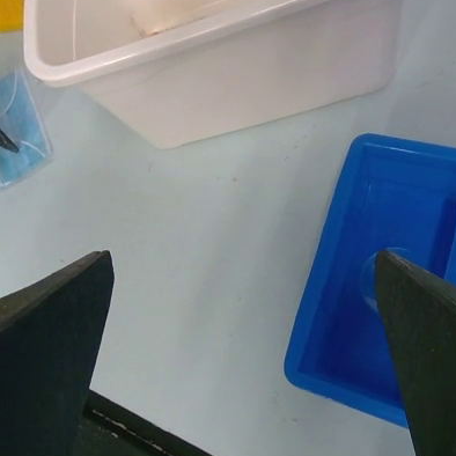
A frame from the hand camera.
Input: Estimate the left/right move needed to align the gripper with the white tub at <201, 31>. No need to be exact.
Output: Left by 29 millimetres.
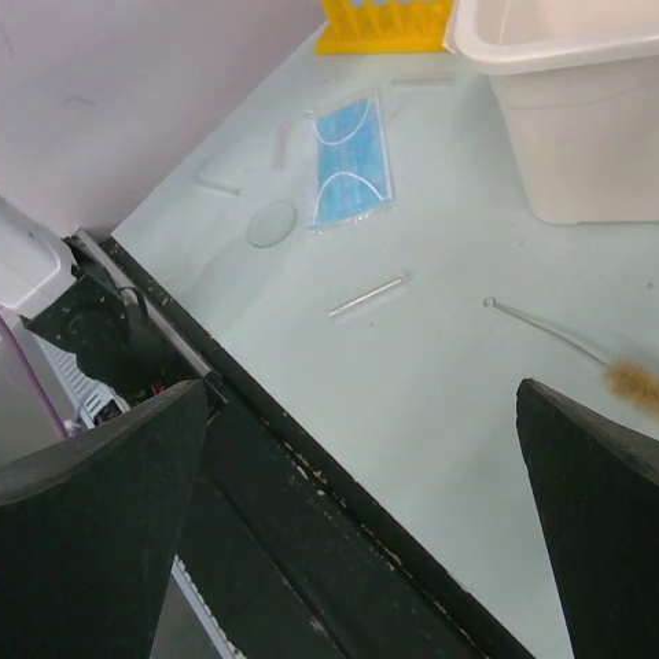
Input: Estimate the left/right move needed to align the gripper with the white tub at <648, 109>. No need to be exact.
Output: Right by 170 millimetres.
